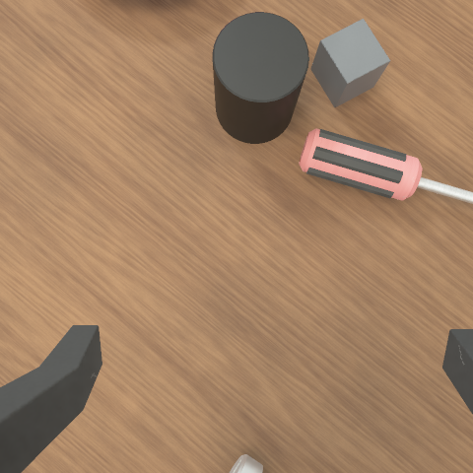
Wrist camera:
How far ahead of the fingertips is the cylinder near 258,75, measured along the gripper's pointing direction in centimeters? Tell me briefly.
13.2 centimeters ahead.
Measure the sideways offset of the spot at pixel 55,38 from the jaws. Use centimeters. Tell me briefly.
My estimate is 11.0 centimeters to the left.
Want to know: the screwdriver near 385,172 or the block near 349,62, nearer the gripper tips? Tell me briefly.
closer: the screwdriver
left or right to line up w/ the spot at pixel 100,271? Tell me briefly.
Left, as far as I can tell.
